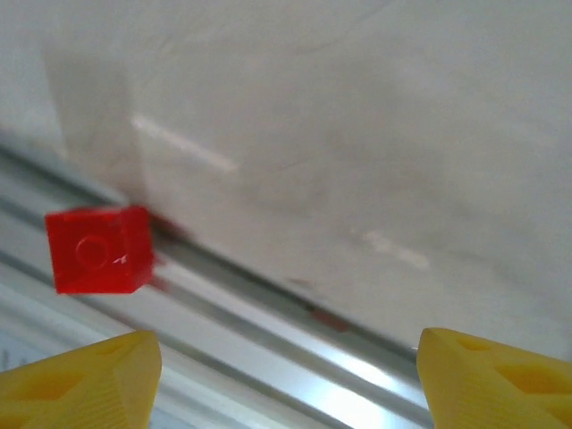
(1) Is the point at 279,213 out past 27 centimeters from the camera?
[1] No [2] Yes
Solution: 1
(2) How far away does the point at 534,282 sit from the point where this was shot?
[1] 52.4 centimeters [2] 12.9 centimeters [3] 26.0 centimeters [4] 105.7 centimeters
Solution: 2
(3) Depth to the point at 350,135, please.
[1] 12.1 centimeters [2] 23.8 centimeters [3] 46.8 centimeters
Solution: 1
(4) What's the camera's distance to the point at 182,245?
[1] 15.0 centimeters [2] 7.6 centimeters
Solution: 1
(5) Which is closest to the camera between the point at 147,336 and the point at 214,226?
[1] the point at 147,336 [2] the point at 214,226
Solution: 1
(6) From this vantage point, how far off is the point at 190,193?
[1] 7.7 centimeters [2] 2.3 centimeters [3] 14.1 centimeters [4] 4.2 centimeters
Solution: 3
